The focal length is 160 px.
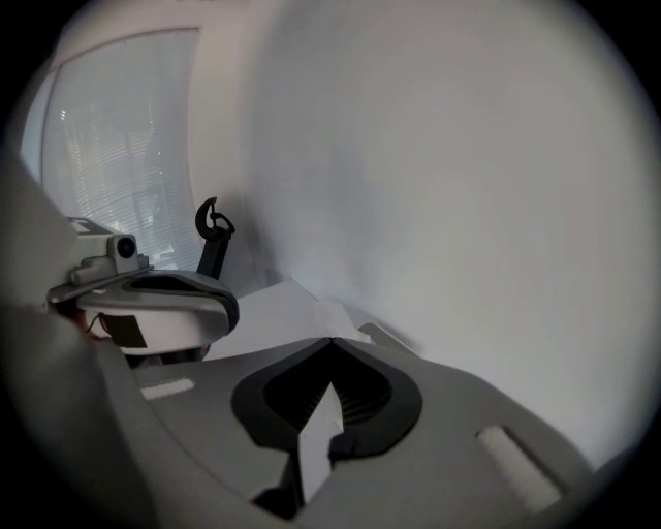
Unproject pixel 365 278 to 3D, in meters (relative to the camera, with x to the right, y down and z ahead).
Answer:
(0.056, 0.028, 0.255)

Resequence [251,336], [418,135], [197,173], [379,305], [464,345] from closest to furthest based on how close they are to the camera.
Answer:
[418,135] < [464,345] < [379,305] < [251,336] < [197,173]

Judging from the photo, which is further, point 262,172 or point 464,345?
point 262,172

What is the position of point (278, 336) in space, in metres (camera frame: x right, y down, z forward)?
(-0.121, 0.170, 0.325)

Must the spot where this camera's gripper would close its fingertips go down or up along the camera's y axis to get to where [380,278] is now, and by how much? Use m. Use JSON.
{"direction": "up", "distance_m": 0.028}

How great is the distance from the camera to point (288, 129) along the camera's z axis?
28.6 cm

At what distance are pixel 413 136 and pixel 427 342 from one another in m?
0.261

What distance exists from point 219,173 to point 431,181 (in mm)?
1128

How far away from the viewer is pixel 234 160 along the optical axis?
2.607 ft

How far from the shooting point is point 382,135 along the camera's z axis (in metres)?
0.150

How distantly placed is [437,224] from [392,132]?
0.115 metres

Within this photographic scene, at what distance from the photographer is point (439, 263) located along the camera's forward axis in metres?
0.153

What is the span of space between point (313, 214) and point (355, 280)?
0.161 meters

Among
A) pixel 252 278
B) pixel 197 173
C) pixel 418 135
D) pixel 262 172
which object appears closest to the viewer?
pixel 418 135

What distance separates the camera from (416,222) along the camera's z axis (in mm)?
160

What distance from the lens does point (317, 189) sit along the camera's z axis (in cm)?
27.9

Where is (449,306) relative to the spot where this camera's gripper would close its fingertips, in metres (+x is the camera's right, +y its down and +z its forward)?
(0.145, -0.001, 0.047)

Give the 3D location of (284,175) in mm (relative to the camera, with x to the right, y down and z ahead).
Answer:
(-121, -222, 361)

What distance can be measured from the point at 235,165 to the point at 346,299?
3.447ft

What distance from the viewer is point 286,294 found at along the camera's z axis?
0.440m

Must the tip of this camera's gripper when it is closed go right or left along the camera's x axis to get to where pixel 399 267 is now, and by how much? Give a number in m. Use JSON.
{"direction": "right", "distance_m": 0.096}

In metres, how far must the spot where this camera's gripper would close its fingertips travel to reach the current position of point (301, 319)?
0.283

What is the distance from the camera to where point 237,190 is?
0.861 metres

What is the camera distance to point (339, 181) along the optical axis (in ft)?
0.756

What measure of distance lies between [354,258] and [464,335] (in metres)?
0.192

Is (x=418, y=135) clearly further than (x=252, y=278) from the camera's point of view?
No

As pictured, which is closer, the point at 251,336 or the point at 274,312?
the point at 251,336
